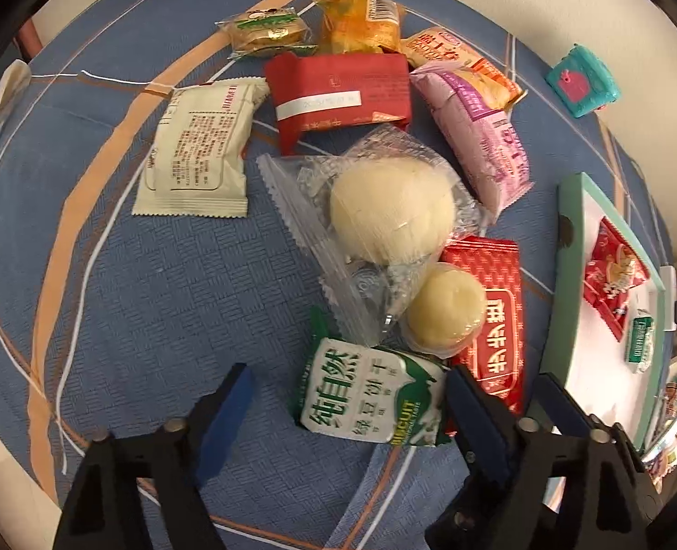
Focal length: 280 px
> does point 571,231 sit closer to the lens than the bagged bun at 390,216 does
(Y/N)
N.
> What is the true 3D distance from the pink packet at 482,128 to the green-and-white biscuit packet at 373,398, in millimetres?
148 millimetres.
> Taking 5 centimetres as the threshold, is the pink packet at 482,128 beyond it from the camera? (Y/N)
Y.
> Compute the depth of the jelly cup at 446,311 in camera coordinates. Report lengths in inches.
4.1 inches.
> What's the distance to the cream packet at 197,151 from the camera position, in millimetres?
116 millimetres.
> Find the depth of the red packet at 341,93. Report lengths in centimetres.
12.0 centimetres.
